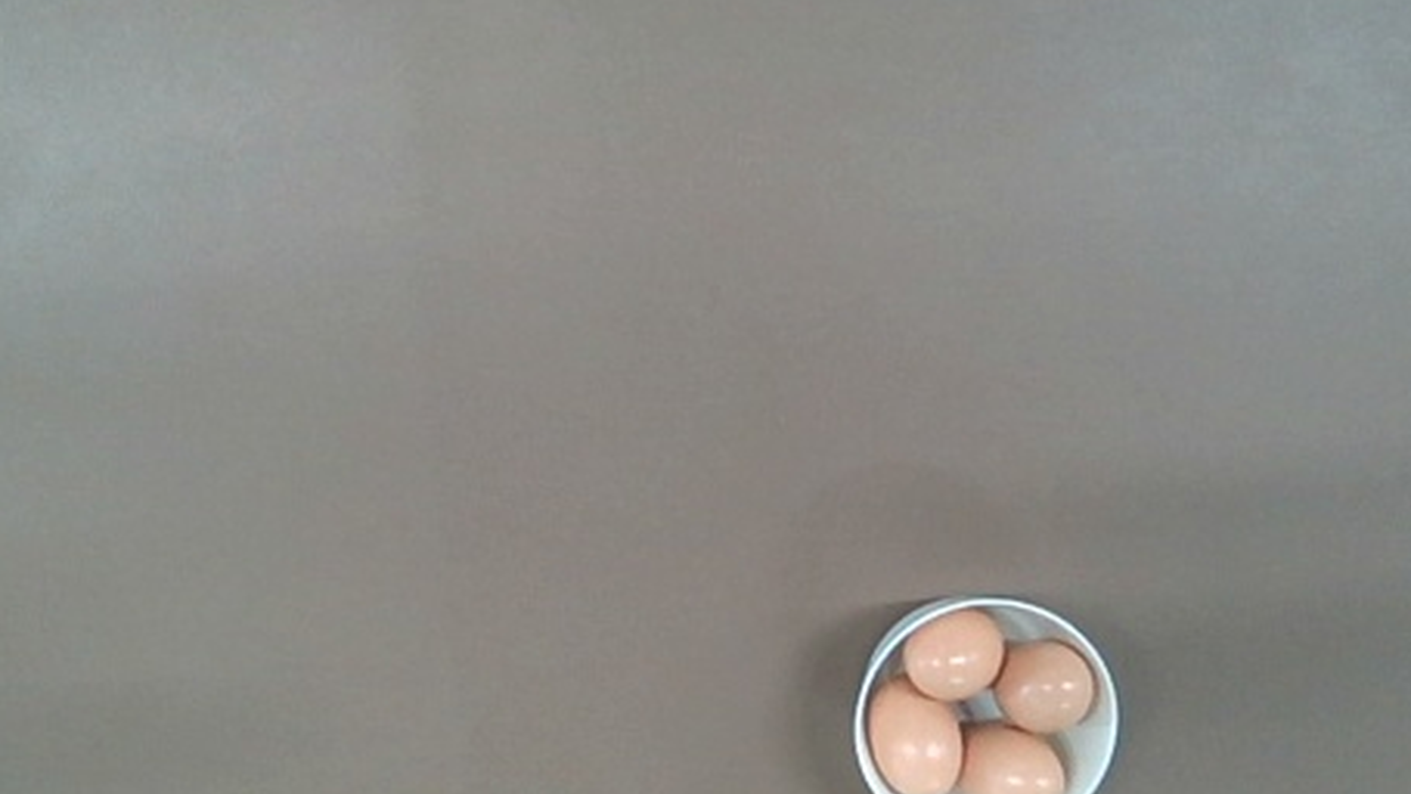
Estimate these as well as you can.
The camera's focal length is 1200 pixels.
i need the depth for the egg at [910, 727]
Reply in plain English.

Looks like 54.1 centimetres.

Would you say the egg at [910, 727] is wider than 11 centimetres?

No.

